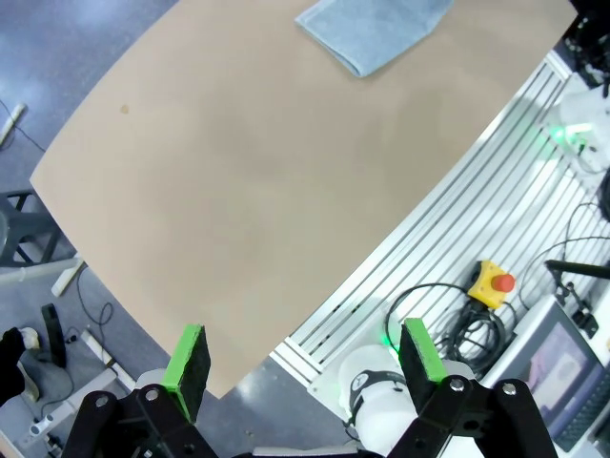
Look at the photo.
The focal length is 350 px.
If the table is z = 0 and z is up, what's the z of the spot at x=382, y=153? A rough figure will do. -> It's 0.00 m up.
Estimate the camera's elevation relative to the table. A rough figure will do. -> It's 0.56 m up.
